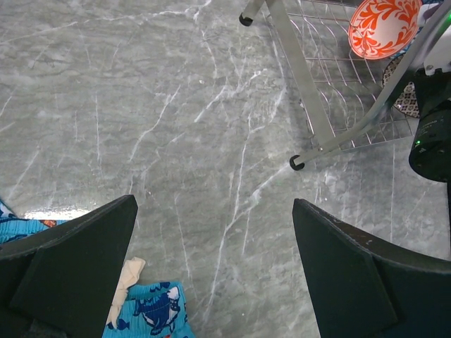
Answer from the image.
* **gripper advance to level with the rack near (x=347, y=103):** 13 inches.
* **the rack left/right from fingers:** Right 9 inches.
